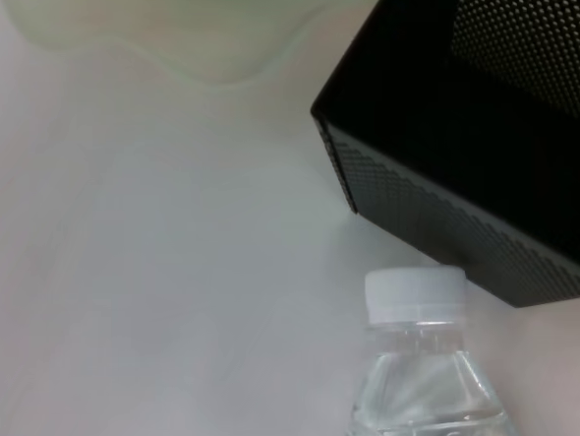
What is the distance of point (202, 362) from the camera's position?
23.2cm

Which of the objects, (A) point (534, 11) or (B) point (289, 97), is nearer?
(A) point (534, 11)

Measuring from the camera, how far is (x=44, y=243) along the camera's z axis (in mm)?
256

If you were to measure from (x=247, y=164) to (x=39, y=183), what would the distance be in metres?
0.093

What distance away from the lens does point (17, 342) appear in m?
0.249

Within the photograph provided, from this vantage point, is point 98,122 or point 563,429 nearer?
point 563,429

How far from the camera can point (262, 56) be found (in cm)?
25.6

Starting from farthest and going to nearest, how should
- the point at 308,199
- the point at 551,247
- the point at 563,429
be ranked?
1. the point at 308,199
2. the point at 563,429
3. the point at 551,247

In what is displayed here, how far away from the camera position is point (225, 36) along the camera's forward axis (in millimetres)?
260

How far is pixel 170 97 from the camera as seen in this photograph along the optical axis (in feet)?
0.851

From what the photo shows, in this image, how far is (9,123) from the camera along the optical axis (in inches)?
10.70

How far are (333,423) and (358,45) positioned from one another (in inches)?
5.62

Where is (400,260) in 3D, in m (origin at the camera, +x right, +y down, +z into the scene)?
(0.042, 0.016, 0.227)

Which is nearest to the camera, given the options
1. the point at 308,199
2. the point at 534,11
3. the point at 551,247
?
the point at 551,247

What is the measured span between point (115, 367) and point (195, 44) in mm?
141

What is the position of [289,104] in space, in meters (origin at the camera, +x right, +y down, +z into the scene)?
(0.000, -0.047, 0.249)

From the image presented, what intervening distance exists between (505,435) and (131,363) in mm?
141

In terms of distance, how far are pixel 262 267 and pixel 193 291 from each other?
0.099 ft

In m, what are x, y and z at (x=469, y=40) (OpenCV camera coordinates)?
(0.064, -0.063, 0.213)

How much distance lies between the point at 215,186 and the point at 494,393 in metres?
0.132

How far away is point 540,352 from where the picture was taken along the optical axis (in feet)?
0.694

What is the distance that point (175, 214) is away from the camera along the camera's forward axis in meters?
0.248

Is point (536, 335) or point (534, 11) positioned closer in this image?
point (534, 11)
